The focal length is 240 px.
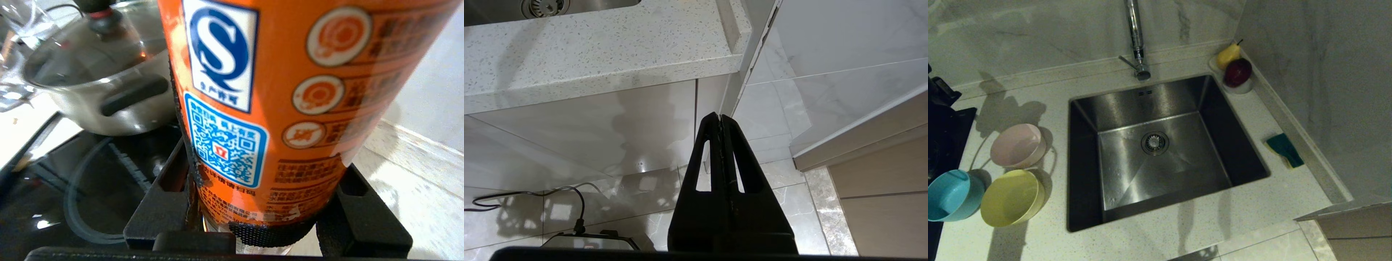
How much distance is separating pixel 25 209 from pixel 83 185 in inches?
3.03

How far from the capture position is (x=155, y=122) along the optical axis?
13.31 inches

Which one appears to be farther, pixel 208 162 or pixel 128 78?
pixel 128 78

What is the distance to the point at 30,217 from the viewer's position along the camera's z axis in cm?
29.9

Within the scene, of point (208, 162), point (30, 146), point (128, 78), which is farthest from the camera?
point (30, 146)

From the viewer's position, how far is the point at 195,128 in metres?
0.056

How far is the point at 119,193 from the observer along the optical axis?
11.94 inches

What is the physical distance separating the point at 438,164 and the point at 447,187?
28mm

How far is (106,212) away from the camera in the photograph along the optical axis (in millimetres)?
288

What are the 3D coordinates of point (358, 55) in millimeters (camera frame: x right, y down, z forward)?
(20, -12, 37)

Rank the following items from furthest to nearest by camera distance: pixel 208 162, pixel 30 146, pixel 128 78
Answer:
1. pixel 30 146
2. pixel 128 78
3. pixel 208 162

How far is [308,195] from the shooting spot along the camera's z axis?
6.2 centimetres

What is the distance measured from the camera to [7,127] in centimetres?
42.0

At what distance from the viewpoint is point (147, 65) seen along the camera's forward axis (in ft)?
0.911

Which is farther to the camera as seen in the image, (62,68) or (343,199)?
(62,68)

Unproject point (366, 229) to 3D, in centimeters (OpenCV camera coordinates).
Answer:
(3.7, 2.6, 6.4)

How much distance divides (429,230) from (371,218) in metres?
0.235

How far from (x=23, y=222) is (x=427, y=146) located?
1.662 ft

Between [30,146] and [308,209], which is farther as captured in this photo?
[30,146]

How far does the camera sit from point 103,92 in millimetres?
279

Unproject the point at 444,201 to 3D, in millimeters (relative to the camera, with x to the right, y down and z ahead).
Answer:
(221, 71, 244)

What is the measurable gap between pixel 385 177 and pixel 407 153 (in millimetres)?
46

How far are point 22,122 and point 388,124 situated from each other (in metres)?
0.597
